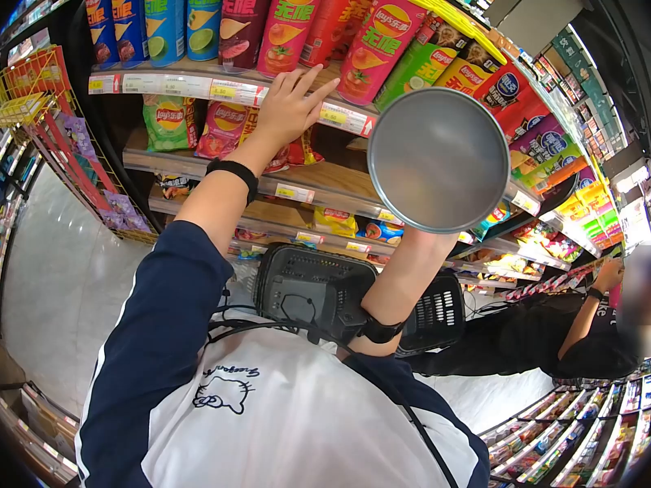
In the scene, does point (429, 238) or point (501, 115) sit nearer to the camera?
point (429, 238)

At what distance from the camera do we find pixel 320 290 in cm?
136.0

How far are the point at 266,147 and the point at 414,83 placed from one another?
0.798ft

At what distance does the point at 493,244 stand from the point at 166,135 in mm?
1108

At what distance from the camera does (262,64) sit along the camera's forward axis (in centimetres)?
31.1

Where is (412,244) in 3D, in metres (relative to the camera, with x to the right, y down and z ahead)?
(0.088, 0.001, 0.246)

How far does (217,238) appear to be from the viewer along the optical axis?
0.805 feet

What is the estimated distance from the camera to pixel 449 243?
24.0 centimetres

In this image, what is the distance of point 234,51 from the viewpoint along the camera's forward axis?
0.879 feet

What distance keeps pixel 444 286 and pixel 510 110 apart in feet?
3.76

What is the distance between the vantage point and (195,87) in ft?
0.99

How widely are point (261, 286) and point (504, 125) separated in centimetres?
92.2

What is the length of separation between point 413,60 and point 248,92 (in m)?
0.25

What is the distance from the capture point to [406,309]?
0.29 meters

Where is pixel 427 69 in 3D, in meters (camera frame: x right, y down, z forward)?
(0.146, -0.249, 0.275)

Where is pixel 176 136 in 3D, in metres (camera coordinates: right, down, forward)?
(-0.337, -0.237, 0.453)

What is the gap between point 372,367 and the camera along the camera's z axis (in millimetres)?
291

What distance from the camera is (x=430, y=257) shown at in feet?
0.81

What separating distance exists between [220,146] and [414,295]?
482mm
